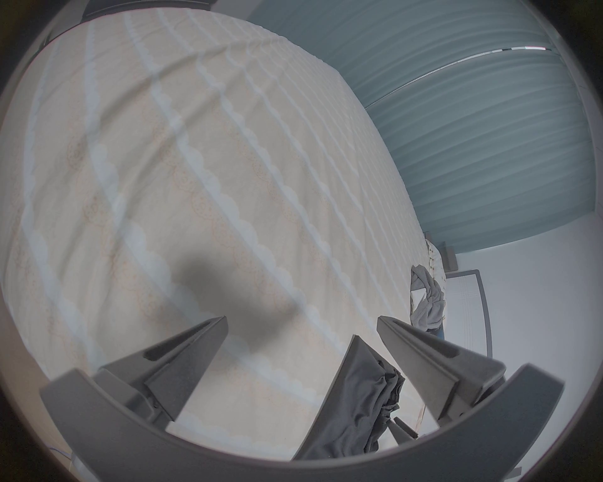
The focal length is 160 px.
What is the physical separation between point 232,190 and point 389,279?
0.390m

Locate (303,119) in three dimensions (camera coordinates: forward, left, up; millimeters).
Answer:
(259, -6, 225)

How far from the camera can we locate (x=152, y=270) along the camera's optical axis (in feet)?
0.280

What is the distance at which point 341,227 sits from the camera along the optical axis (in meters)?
0.255

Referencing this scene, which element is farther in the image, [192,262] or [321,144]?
[321,144]

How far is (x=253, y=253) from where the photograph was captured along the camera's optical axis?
5.76 inches

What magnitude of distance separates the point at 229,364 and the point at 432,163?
5.484 ft

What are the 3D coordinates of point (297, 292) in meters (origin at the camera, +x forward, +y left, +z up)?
(0.171, 0.003, -0.055)

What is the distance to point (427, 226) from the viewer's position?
1437mm

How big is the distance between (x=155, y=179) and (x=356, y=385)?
0.345 m

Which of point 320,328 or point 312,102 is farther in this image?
point 312,102

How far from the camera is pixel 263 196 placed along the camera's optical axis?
0.545 ft

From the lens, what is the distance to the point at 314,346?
0.169 meters

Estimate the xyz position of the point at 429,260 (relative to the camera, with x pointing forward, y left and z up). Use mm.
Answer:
(1076, -1024, -151)

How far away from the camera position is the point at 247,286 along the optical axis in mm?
135

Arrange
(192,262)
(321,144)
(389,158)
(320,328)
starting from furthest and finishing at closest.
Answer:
1. (389,158)
2. (321,144)
3. (320,328)
4. (192,262)

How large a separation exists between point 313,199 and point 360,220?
132mm

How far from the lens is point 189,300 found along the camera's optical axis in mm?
99

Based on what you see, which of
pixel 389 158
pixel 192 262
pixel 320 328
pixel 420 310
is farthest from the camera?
pixel 389 158

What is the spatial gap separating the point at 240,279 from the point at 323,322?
0.119 m

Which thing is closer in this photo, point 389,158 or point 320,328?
point 320,328

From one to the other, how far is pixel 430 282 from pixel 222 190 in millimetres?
733

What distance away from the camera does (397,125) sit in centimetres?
102.0
